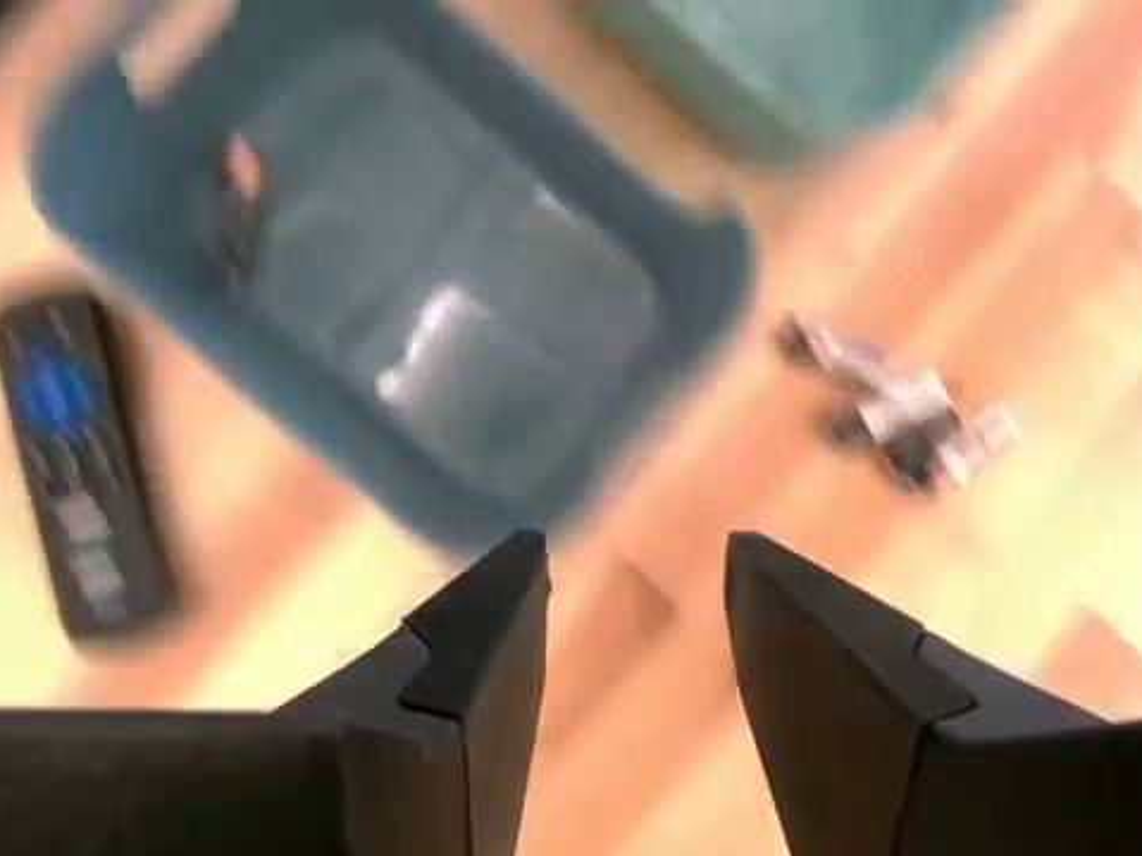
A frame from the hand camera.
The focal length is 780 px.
Checking: how far is the black remote at [113, 575] from my camera right now? Tell me briefly.
Answer:
Along the camera's viewing axis, the black remote at [113, 575] is 28.3 centimetres out.
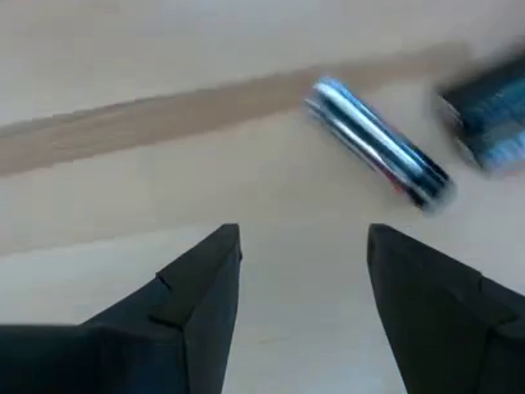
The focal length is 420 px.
Checking: how far is the silvery-grey battery at [351, 119] from my camera right now? Tell me briefly.
Answer:
Along the camera's viewing axis, the silvery-grey battery at [351, 119] is 13.0 centimetres out.
